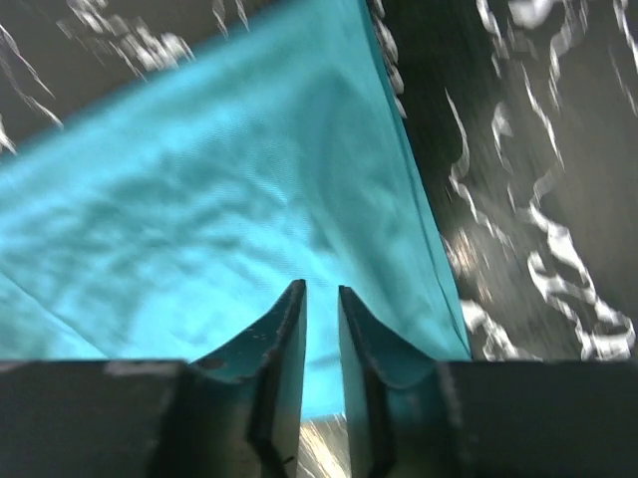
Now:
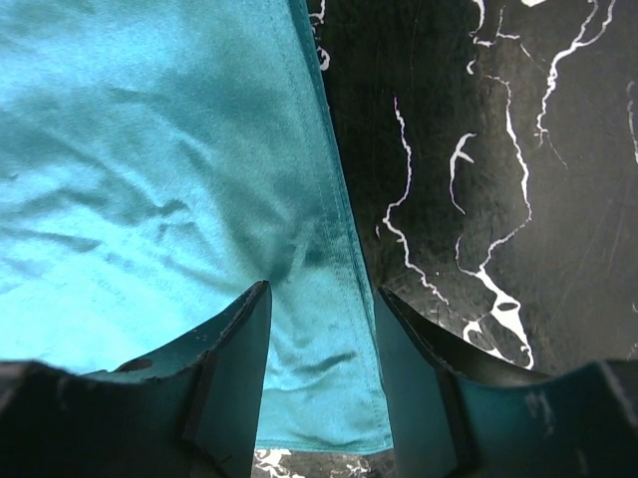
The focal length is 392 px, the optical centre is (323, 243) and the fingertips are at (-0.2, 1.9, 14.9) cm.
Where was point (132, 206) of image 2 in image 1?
[266, 206]
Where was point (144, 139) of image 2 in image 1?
[276, 157]
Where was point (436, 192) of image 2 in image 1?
[489, 161]
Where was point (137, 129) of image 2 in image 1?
[271, 151]
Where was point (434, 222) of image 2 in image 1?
[489, 179]
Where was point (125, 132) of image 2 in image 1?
[264, 154]
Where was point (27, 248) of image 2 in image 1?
[192, 251]
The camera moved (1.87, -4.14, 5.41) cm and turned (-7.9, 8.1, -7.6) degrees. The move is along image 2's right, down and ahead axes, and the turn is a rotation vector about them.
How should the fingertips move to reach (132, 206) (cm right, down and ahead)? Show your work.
In image 1: (266, 206)
Lens distortion: small
With the camera's turn undone = (266, 206) rotated by (7.9, -8.1, 7.6) degrees = (215, 137)
Parallax in x = 215 - 132 = 83 px
Pixels from centre = 215 - 323 = -108 px
Depth = (focal length * move right - pixels from centre * move ahead) / parallax = (392 * 1.87 - (-108) * 5.41) / 83 = (733.04 - (-584.28)) / 83 = 1317.32 / 83 = 15.9 cm
Right of the camera = (x - centre x) * depth / focal length = (132 - 323) * 15.9 / 392 = -7.7 cm
Down from the camera = (y - centre y) * depth / focal length = (206 - 243) * 15.9 / 392 = -1.5 cm
Offset = (right, down, depth) - fingertips = (-7.7, -1.5, 15.9) - (-0.2, 1.9, 14.9) = (-7.5, -3.4, 1.0) cm
Would the fingertips close on that exact spot? no
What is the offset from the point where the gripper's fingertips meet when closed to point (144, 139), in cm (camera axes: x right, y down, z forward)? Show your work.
In image 1: (276, 157)
Lens distortion: small
With the camera's turn undone = (276, 157) rotated by (7.9, -8.1, 7.6) degrees = (232, 85)
Parallax in x = 232 - 144 = 88 px
Pixels from centre = 232 - 323 = -91 px
Depth = (focal length * move right - pixels from centre * move ahead) / parallax = (392 * 1.87 - (-91) * 5.41) / 88 = (733.04 - (-492.31)) / 88 = 1225.35 / 88 = 13.9 cm
Right of the camera = (x - centre x) * depth / focal length = (144 - 323) * 13.9 / 392 = -6.3 cm
Down from the camera = (y - centre y) * depth / focal length = (139 - 243) * 13.9 / 392 = -3.7 cm
Offset = (right, down, depth) - fingertips = (-6.3, -3.7, 13.9) - (-0.2, 1.9, 14.9) = (-6.1, -5.6, -1.0) cm
Would the fingertips close on that exact spot? no
